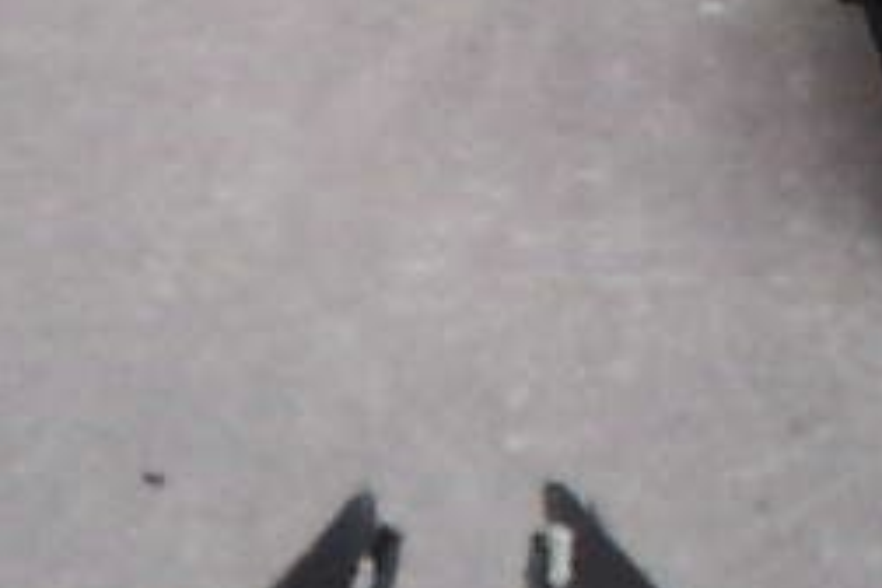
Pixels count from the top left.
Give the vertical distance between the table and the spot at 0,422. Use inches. 0.0 inches
